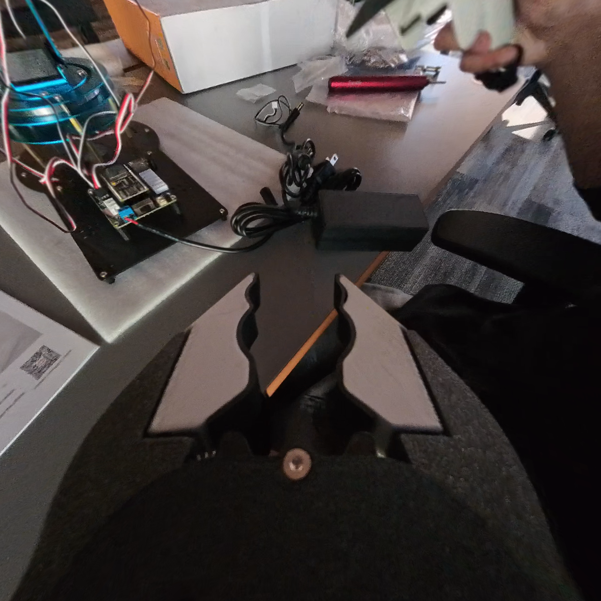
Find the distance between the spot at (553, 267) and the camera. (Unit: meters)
In camera coordinates, the spot at (553, 267) has a depth of 0.285m.

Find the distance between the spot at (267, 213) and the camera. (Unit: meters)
In camera coordinates, the spot at (267, 213) has a depth of 0.243m.

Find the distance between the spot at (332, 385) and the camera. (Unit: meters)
In camera coordinates, the spot at (332, 385) has a depth of 0.273m.

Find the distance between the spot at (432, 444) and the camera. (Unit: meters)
In camera coordinates, the spot at (432, 444) has a depth of 0.059m.

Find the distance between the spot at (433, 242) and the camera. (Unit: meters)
In camera coordinates, the spot at (433, 242) has a depth of 0.337m.

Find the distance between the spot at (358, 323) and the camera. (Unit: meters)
In camera coordinates, the spot at (358, 323) has a depth of 0.097m.

